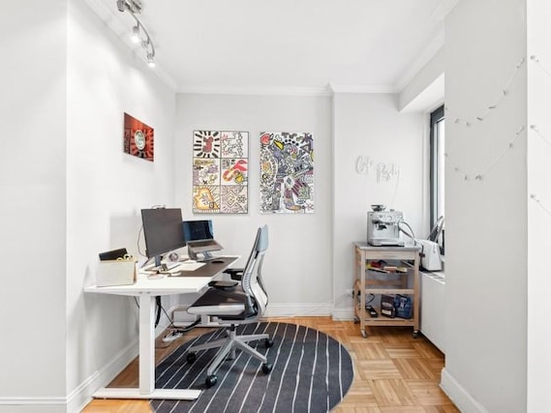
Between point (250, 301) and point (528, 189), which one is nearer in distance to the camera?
point (528, 189)

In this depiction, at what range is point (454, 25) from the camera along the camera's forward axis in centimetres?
200

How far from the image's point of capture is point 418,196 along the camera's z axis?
3.44 metres

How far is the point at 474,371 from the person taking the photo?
1781 mm

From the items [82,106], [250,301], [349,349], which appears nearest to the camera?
[82,106]

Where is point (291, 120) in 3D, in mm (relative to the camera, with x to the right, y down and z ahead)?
(182, -975, 3506)

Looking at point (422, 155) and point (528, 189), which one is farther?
point (422, 155)

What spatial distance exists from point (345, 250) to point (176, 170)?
207 cm

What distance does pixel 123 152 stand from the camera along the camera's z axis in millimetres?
2362

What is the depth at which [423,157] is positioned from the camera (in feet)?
11.3

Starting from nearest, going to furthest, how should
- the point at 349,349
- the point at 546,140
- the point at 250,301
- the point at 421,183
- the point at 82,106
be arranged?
1. the point at 546,140
2. the point at 82,106
3. the point at 250,301
4. the point at 349,349
5. the point at 421,183

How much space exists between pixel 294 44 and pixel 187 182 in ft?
5.90

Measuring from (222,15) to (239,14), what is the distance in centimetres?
12

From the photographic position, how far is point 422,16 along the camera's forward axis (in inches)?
85.8

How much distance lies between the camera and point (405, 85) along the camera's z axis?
323cm

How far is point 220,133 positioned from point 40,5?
1.91 meters

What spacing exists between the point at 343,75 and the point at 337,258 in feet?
6.27

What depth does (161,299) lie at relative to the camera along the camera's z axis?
9.69 feet

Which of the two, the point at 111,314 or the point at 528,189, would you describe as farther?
the point at 111,314

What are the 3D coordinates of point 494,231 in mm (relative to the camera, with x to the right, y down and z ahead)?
(1101, 127, 1598)

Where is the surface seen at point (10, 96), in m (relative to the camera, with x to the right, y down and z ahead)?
(-1.53, -0.64, 1.73)

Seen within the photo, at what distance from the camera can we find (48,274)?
1.74 meters

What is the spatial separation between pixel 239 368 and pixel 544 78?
8.15 ft
